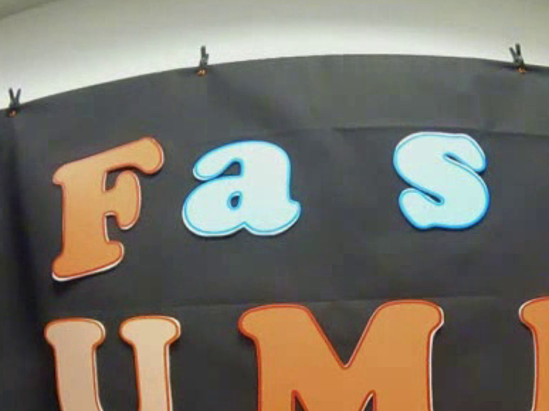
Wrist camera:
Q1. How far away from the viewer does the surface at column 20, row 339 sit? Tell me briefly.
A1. Depth: 0.888 m.

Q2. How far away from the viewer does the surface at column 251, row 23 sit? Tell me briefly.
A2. Depth: 1.297 m.

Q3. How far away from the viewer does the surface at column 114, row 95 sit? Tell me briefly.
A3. Depth: 1.109 m.

